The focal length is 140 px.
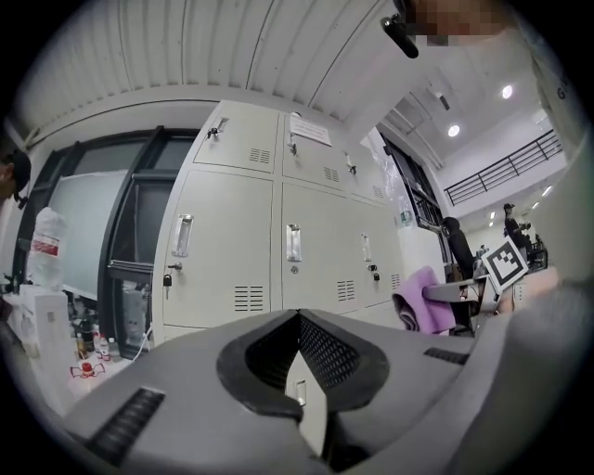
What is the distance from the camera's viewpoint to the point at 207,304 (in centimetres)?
27.4

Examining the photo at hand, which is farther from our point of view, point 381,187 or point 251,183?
point 381,187

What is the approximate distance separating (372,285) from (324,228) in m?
0.282

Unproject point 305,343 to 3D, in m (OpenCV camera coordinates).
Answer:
(0.006, 0.079, 0.090)

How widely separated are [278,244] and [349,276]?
10.04 inches

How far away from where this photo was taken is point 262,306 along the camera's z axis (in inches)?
12.60

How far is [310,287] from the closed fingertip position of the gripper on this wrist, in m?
0.286

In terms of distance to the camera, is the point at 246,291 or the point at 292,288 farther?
the point at 292,288

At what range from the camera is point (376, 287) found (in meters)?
0.473

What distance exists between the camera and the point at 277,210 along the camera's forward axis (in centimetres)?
40.8

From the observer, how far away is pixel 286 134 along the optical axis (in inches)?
20.64

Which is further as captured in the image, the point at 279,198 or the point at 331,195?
the point at 331,195

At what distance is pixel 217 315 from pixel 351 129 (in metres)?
2.002

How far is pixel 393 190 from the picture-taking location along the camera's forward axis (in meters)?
0.812

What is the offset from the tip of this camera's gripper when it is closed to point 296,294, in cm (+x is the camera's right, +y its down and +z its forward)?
(-1.0, 10.0, 25.0)

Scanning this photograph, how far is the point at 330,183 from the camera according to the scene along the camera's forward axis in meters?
0.528

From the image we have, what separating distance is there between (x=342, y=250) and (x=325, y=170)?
0.333m

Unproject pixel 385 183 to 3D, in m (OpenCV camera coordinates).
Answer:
(0.555, -0.343, 0.762)

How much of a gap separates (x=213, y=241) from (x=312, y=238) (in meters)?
0.277

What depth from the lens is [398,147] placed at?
3.243 meters

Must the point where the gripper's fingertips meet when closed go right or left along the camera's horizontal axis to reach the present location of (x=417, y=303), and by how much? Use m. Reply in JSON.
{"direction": "right", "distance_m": 0.221}

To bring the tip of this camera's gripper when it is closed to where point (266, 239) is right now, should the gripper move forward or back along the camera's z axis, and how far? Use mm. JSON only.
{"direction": "forward", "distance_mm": 262}

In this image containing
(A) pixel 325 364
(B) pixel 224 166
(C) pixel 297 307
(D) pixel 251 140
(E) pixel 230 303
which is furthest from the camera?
(D) pixel 251 140

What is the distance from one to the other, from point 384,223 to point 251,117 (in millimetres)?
775

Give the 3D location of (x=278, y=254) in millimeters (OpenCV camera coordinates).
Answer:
(-49, 46, 373)

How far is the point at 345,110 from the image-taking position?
1310 millimetres

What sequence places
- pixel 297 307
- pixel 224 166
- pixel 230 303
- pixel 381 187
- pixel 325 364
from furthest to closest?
pixel 381 187
pixel 224 166
pixel 297 307
pixel 230 303
pixel 325 364
